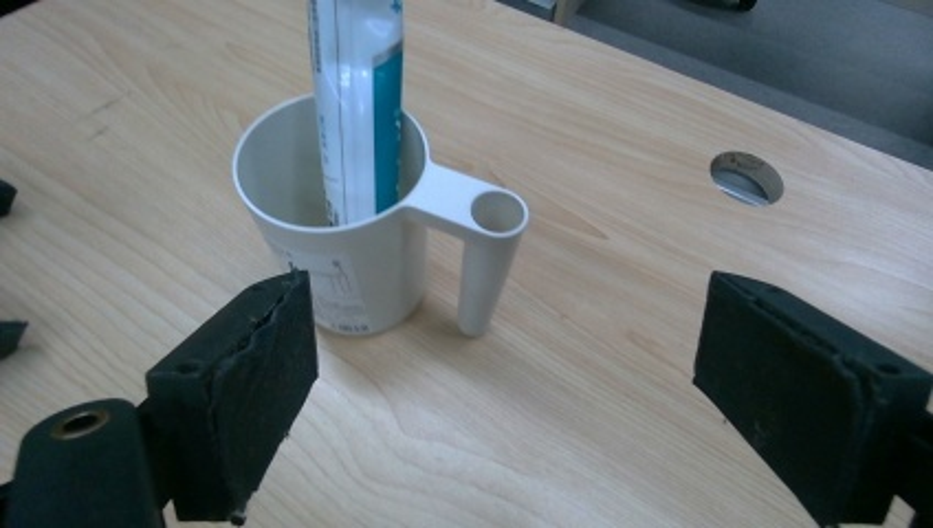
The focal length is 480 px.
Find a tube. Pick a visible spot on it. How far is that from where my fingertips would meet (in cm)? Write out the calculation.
Where the fingertips would meet: at (503, 291), depth ~ 11.2 cm
Tube: at (359, 104), depth ~ 18.2 cm
Ahead = object depth - fingertip depth = 18.2 - 11.2 = 7.0 cm
Right of the fingertips ~ -4.9 cm
Down from the fingertips ~ -6.7 cm
Total distance = sqrt(ahead**2 + right**2 + down**2) = sqrt(7.0**2 + (-4.9)**2 + (-6.7)**2) = 10.9 cm
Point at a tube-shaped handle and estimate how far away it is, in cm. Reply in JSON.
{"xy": [480, 243], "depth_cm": 17.3}
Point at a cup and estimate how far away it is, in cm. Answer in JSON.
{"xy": [339, 273], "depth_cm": 19.0}
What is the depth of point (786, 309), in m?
0.076
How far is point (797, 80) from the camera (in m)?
1.398
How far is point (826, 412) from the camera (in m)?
0.066
